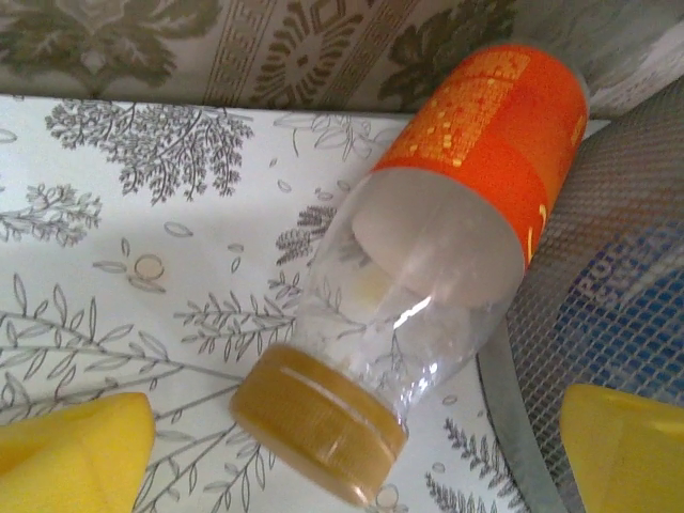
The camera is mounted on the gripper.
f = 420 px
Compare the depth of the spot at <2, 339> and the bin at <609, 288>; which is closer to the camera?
spot at <2, 339>
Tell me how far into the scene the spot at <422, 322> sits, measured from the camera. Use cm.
10.1
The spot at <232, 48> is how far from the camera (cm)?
14.4
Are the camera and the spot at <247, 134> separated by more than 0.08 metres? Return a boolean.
True
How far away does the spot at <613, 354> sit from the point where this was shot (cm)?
11.8
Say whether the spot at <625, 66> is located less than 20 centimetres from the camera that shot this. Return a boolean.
False
